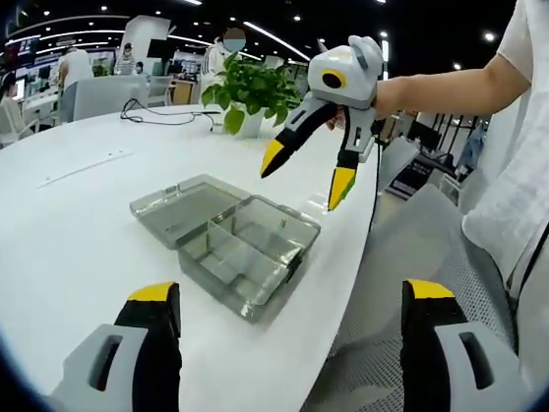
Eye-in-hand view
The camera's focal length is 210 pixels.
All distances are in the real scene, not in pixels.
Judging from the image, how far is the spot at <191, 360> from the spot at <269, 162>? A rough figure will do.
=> 9in
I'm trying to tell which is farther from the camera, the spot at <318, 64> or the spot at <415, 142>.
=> The spot at <415, 142>
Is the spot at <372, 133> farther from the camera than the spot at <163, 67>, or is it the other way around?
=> The spot at <163, 67>
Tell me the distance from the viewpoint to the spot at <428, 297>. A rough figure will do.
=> 3in
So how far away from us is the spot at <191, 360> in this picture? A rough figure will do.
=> 6in
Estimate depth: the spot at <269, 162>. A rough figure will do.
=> 10in
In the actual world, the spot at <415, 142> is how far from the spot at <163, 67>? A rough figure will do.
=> 179in
